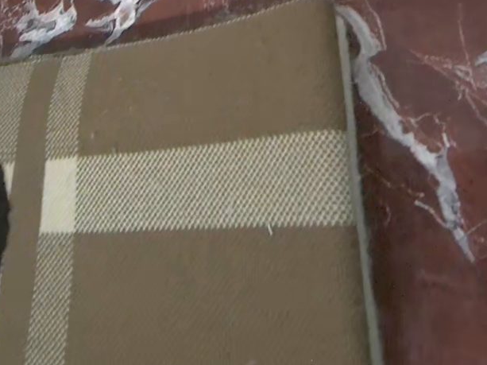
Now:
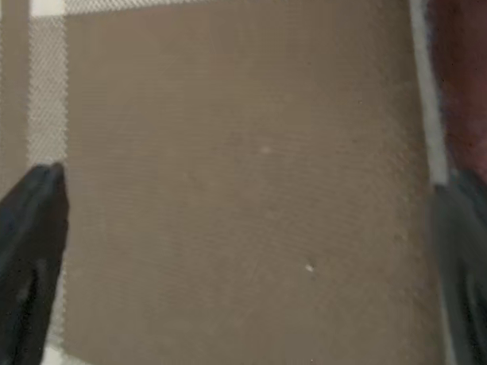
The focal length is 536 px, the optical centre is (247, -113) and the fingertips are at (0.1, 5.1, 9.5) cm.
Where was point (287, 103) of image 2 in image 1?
[270, 323]
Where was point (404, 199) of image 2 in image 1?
out of view
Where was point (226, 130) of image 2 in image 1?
[218, 345]
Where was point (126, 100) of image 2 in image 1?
[129, 318]
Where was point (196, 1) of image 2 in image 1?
[197, 230]
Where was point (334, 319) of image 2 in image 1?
out of view
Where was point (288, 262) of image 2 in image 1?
out of view
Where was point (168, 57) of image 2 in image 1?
[169, 278]
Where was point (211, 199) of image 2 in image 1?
out of view
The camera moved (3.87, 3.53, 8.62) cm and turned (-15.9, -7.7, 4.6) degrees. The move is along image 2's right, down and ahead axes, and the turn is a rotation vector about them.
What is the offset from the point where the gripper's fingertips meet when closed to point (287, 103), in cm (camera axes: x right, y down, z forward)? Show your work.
Same point in image 1: (270, 323)
Lens distortion: small
Without the rotation = (270, 323) rotated by (15.9, 7.7, -4.6) degrees = (359, 117)
Disparity in x = 359 - 287 = 72 px
Pixels from centre = 359 - 247 = 112 px
Depth = (focal length × move right - pixels from centre × move ahead) / disparity = (536 × 3.87 - 112 × 8.62) / 72 = (2074.32 - 965.44) / 72 = 1108.88 / 72 = 15.4 cm
Right of the camera ≈ 1.2 cm
Down from the camera ≈ 5.8 cm
Offset = (right, down, depth) - fingertips = (1.2, 5.8, 15.4) - (0.1, 5.1, 9.5) = (1.1, 0.7, 5.9) cm
Is that point where the fingertips would close? no
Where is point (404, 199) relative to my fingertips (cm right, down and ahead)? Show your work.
Same point in image 1: out of view, so can't triangulate
Estimated depth ≈ 13.4 cm
Right of the camera ≈ 3.9 cm
Down from the camera ≈ 7.3 cm
Offset = (right, down, depth) - fingertips = (3.9, 7.3, 13.4) - (0.1, 5.1, 9.5) = (3.8, 2.2, 3.9) cm
Is that point where the fingertips would close? no
